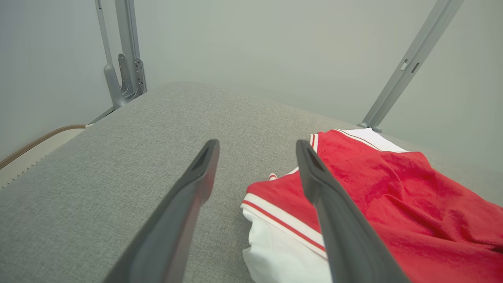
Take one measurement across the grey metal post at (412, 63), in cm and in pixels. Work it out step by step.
Actual size: about 6.0 cm
Opposite edges: (403, 57), (419, 68)
Size in pixels = sqrt((419 - 403)^2 + (68 - 57)^2) = 19 px
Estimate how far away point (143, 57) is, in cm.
70.8
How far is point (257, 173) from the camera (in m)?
0.258
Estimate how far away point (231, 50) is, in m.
0.646
